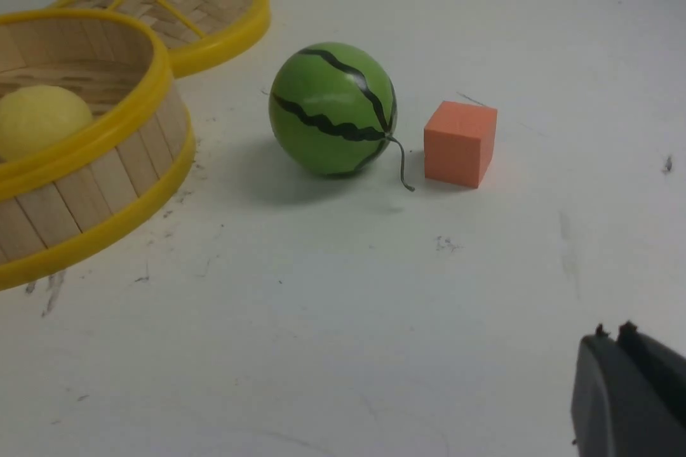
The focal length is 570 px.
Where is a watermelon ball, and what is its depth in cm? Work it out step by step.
Location: (333, 97)
Opposite edges: (296, 53), (369, 162)
Size in pixels = √((369 − 296)² + (162 − 53)²) = 131 px
Real size ≈ 7.4 cm
Depth = focal length × real size / size in pixels = 570 × 7.4 / 131 = 32.2 cm
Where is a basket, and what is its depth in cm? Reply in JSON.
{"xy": [59, 202], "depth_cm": 29.6}
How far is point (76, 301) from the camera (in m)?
0.301
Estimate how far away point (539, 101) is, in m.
0.417
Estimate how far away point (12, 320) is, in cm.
29.6
